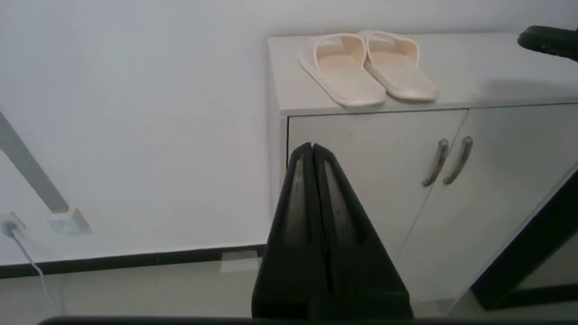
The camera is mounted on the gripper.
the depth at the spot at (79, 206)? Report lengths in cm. 74.7 centimetres.
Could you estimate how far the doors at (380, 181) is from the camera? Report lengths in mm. 438 millimetres.
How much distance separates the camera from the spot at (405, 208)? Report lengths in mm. 492 millimetres.
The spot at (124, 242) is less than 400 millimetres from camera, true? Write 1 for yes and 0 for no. 0
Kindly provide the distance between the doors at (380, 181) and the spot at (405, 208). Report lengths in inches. 3.7 inches.
